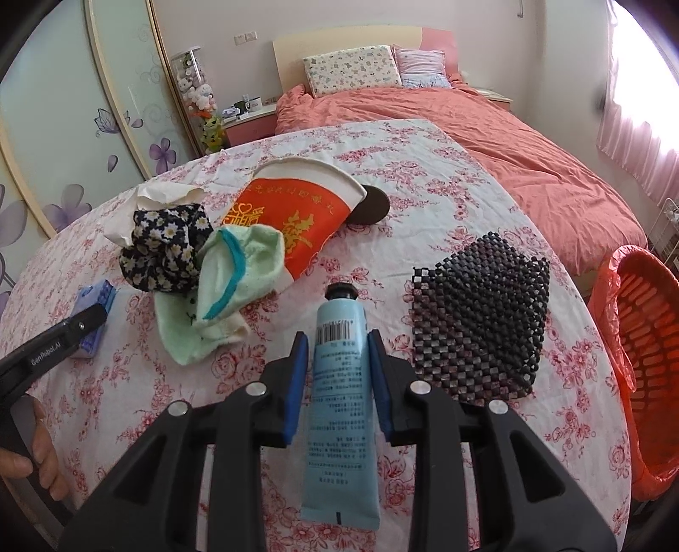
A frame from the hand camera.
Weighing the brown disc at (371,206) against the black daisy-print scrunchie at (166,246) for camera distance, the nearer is the black daisy-print scrunchie.
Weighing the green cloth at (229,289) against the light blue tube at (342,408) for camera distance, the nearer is the light blue tube.
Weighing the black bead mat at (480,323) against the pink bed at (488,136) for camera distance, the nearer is the black bead mat.
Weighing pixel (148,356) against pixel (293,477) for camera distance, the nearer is pixel (293,477).
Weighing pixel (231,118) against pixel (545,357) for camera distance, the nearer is pixel (545,357).
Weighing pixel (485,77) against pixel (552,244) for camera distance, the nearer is pixel (552,244).
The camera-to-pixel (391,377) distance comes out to 8.4cm.
